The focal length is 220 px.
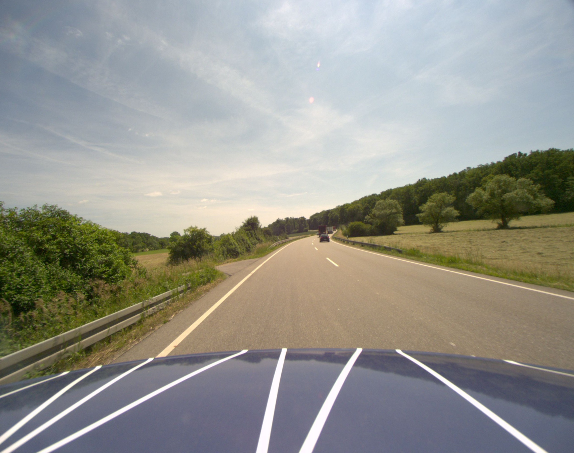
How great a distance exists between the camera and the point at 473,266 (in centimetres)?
893

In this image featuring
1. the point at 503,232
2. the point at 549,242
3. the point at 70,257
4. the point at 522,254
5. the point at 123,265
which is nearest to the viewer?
the point at 70,257

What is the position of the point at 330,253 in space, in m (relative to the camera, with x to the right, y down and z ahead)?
(3.66, 2.27, 18.67)

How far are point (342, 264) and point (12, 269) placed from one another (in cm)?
1151

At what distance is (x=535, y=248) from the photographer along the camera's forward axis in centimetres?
2370

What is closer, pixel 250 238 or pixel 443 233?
pixel 250 238

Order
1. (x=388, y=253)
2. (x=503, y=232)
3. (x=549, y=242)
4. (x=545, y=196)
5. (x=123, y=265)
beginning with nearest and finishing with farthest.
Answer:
(x=123, y=265), (x=388, y=253), (x=549, y=242), (x=503, y=232), (x=545, y=196)

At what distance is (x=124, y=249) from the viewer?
988cm

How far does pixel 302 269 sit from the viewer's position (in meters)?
10.4

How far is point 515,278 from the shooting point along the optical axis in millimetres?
7341

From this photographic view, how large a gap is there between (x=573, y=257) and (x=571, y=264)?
310 centimetres

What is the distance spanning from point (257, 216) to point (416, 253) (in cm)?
2849

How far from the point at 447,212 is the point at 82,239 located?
79939 mm

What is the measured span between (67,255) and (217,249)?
58.0 ft

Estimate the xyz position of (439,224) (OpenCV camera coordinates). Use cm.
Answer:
(4863, -63, 7167)

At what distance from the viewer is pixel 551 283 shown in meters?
7.52

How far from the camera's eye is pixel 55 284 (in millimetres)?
5977

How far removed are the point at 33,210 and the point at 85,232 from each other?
144cm

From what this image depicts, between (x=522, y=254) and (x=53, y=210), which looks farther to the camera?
(x=522, y=254)

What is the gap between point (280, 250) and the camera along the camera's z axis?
23.3 meters

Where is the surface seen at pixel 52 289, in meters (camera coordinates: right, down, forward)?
(-6.40, 1.71, 5.90)

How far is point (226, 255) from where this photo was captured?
23.5m

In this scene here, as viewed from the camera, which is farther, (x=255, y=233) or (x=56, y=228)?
(x=255, y=233)
